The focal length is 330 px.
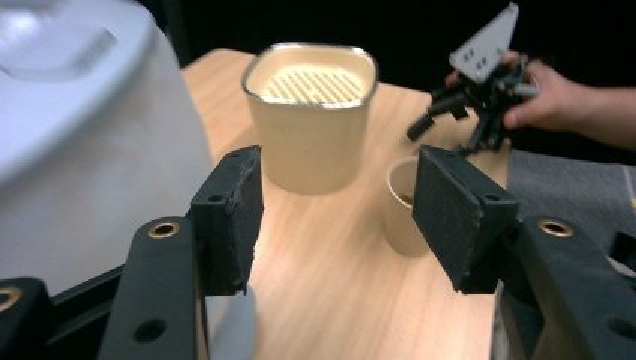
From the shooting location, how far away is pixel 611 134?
0.402 meters

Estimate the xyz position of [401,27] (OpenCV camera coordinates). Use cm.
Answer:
(26.8, -49.4, 104.9)

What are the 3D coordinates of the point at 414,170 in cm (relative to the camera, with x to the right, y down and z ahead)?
(9.7, -1.0, 32.9)

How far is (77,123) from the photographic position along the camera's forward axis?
8.6 centimetres

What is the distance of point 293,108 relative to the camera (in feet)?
1.030

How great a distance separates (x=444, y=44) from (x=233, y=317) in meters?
1.025

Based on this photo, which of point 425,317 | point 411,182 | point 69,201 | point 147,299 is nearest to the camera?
point 147,299

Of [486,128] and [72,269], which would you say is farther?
[486,128]

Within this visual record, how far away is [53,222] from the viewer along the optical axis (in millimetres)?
86

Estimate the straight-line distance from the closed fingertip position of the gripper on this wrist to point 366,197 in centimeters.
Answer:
29.3

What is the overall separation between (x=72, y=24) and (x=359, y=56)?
0.319 meters

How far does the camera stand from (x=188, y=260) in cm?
6.4

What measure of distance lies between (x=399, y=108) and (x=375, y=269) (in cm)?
31.1

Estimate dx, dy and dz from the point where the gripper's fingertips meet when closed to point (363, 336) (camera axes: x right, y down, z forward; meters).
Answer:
(0.030, 0.134, 0.170)

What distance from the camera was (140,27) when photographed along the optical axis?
130mm

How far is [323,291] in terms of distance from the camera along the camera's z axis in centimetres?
31.1

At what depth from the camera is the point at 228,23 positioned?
1.488 m

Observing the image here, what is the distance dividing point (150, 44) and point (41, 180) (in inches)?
2.92

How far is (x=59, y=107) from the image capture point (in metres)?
0.087

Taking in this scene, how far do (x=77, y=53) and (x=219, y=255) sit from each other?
8.5 centimetres

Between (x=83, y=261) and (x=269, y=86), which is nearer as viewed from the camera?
(x=83, y=261)

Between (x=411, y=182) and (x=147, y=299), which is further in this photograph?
(x=411, y=182)

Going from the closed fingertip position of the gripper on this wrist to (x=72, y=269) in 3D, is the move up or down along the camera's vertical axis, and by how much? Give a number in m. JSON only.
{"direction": "down", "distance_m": 0.024}

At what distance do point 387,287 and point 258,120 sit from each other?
214 millimetres

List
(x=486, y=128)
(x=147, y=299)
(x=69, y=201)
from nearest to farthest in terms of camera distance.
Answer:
1. (x=147, y=299)
2. (x=69, y=201)
3. (x=486, y=128)

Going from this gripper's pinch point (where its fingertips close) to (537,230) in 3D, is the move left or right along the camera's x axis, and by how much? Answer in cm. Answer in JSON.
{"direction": "right", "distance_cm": 3.6}

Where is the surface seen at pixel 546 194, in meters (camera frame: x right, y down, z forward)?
(0.882, 0.054, 1.247)
